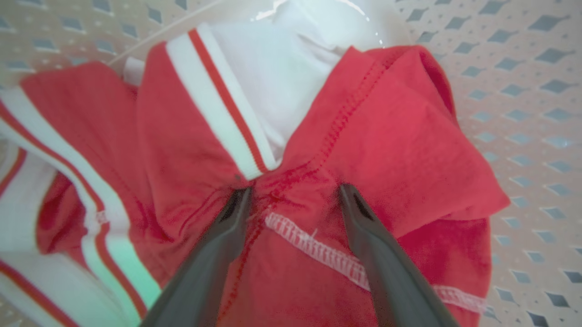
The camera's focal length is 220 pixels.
* **depth to point (511, 289):** 106 millimetres
* **depth of point (490, 133):** 107 millimetres
* **depth at point (507, 311):** 104 millimetres
* **point (506, 312) distance from viewpoint:** 104 millimetres
* **Distance (point (507, 311), point (511, 289)):** 11 millimetres
* **lens-to-point (519, 311) distance:** 99 millimetres
* **depth order point (62, 16) vs point (120, 48) - farther:** Point (120, 48)
* **line length point (506, 312) to point (120, 48):** 224 millimetres
